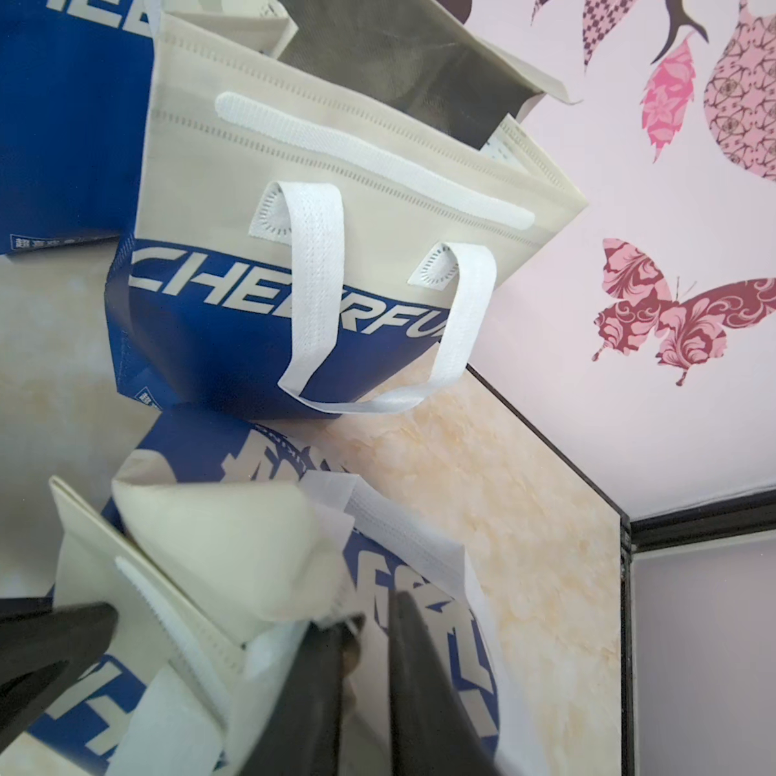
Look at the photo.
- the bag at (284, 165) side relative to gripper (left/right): Left
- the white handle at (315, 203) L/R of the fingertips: Left
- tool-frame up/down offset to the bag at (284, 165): 79 mm up
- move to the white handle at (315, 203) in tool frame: 20 mm left; 67 mm up; 121 mm forward
